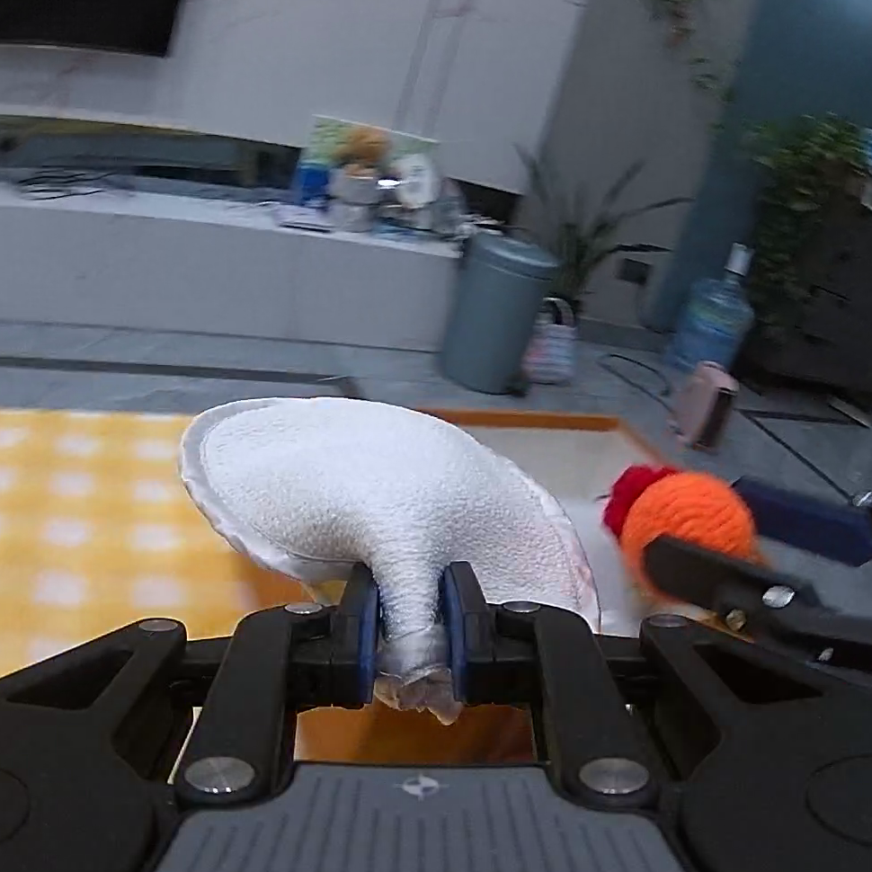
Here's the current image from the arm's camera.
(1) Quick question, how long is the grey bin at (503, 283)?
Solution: ~42.5 cm
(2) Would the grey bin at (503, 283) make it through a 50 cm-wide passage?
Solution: yes
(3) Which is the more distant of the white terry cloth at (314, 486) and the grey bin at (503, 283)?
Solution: the grey bin
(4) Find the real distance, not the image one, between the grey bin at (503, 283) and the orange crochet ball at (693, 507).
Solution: ~156.7 cm
